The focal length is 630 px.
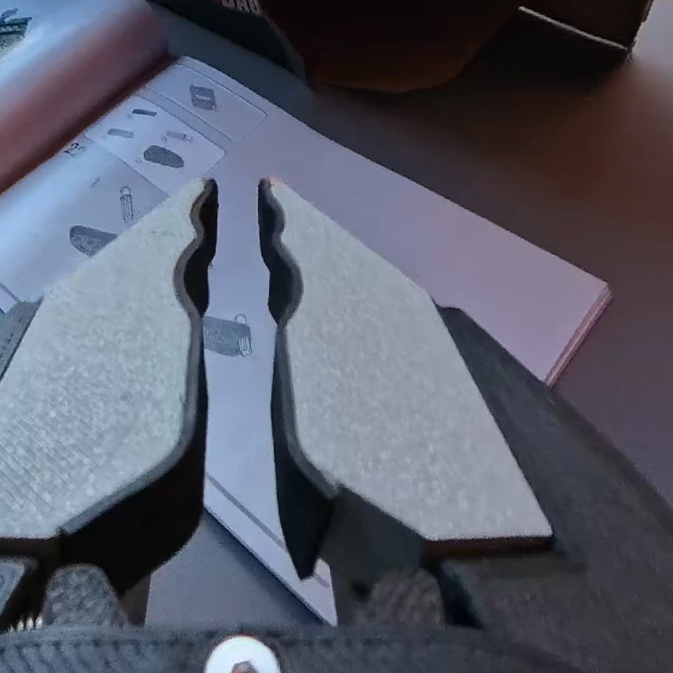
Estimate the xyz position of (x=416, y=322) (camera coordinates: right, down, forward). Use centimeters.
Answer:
(1.1, -0.3, 9.6)

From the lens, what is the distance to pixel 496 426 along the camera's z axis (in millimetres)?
83

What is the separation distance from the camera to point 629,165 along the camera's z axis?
0.230 m

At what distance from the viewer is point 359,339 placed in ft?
0.301

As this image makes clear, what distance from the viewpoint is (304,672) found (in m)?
0.055

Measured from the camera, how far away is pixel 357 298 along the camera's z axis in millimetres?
99

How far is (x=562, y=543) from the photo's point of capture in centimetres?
7.2

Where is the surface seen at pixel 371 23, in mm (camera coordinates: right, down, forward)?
(14, -134, 256)

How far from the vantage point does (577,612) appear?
67mm

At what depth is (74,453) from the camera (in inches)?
2.81

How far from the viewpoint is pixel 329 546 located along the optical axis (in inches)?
3.04
